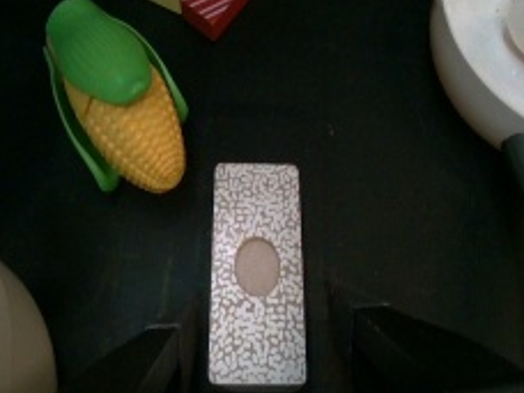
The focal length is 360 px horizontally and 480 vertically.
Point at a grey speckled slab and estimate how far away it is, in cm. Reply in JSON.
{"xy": [258, 263], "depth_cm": 14.4}
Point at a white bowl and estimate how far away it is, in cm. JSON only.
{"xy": [502, 44], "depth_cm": 20.7}
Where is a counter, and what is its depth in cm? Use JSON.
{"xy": [398, 205], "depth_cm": 17.9}
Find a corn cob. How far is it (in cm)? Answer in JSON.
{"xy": [122, 102], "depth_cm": 14.2}
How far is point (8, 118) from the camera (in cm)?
18.3
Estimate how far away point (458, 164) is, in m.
0.19
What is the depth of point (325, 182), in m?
0.18
